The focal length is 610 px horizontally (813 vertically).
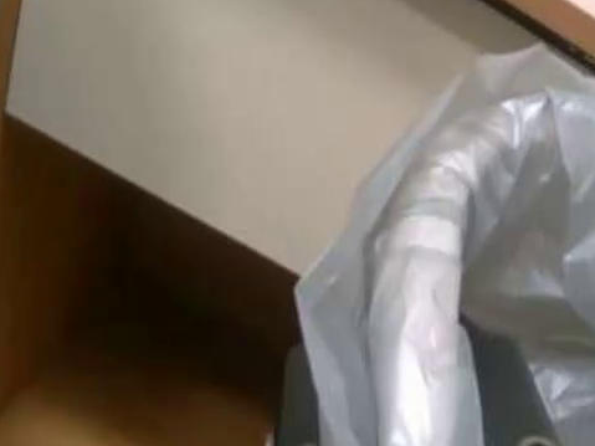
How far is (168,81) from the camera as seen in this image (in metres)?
0.343

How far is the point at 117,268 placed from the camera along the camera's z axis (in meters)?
0.677

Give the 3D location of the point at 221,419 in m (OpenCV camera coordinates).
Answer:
(-0.071, 0.143, 0.581)

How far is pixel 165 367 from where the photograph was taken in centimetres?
60.3

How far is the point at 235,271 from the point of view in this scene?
27.28 inches

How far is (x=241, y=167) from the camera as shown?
0.349 meters

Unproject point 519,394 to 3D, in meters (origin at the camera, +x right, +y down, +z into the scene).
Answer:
(0.043, 0.025, 0.111)

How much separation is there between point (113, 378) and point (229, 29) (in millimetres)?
326

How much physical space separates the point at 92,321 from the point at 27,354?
0.354 feet

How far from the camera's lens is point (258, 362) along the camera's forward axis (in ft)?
2.192

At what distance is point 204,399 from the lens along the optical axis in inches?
23.21

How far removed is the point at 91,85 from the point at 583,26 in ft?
0.855

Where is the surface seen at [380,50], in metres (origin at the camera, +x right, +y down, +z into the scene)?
(0.045, -0.067, 0.321)

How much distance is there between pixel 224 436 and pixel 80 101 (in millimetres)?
299

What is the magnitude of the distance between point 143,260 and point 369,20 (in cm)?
44.9

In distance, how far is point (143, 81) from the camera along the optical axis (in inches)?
13.56

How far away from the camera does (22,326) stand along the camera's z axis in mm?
476
